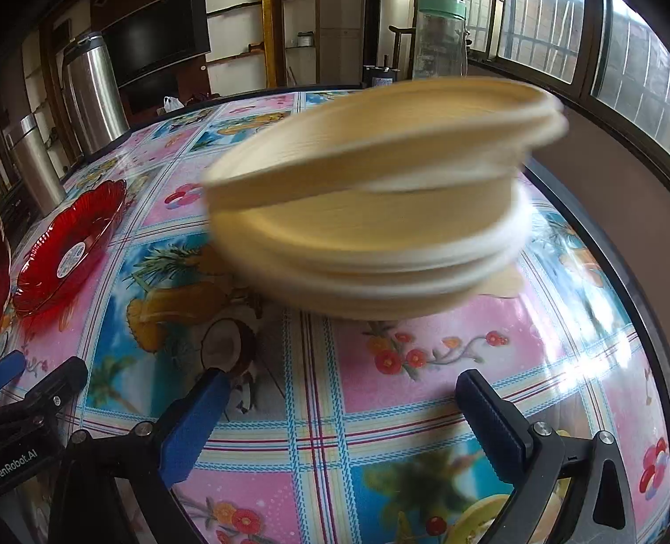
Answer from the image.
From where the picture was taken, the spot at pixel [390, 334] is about 12.4 cm away.
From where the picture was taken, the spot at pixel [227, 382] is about 10.4 cm away.
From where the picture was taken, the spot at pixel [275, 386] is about 10.8 cm away.
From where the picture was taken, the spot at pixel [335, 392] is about 10.7 cm away.
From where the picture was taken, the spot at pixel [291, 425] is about 9.7 cm away.
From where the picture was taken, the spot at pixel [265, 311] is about 13.3 cm away.
